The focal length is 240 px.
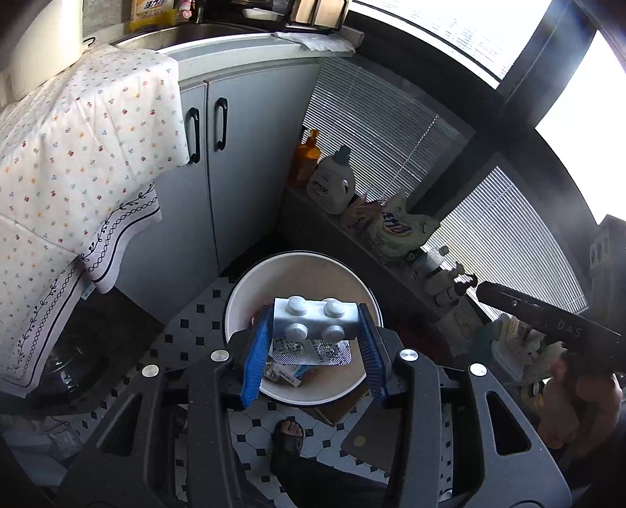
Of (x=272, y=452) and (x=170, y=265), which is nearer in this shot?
(x=170, y=265)

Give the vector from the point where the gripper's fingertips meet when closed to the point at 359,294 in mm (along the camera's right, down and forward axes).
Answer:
(80, 41, 268)

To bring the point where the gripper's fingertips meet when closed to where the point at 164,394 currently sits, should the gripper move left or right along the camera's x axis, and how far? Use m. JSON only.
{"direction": "left", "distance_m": 0.047}

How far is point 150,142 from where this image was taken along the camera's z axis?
26.7cm

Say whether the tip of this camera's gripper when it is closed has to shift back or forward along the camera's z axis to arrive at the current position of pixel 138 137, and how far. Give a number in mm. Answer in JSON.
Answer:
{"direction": "forward", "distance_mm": 114}

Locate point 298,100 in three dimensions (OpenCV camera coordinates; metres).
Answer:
(-0.036, -0.384, 0.533)

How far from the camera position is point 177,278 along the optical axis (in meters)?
0.685

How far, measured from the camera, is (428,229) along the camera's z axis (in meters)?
0.682

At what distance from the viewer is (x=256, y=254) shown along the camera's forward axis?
42.35 inches

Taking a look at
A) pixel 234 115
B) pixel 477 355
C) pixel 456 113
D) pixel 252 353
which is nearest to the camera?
pixel 252 353

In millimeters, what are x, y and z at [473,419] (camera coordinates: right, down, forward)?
(46, 49, 44)

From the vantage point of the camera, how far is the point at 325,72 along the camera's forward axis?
61.9cm

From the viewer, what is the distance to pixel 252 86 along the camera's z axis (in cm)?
38.4

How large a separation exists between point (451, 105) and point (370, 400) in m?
1.178

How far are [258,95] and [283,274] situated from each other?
1.219 feet

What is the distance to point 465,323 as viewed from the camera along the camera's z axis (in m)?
0.783

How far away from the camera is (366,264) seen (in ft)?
2.908

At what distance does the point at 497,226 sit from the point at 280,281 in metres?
0.665

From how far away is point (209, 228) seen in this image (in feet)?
2.135

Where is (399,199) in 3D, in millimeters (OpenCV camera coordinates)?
(267, -157, 693)

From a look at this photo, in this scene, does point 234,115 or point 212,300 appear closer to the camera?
point 234,115

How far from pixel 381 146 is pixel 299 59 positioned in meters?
0.390

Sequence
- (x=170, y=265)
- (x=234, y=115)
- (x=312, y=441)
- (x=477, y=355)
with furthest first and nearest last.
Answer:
1. (x=312, y=441)
2. (x=477, y=355)
3. (x=170, y=265)
4. (x=234, y=115)

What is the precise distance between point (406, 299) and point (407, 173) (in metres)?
0.462

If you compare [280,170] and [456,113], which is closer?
[456,113]

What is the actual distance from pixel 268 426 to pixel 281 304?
3.171 feet

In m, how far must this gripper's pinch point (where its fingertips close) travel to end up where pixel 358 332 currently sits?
0.030
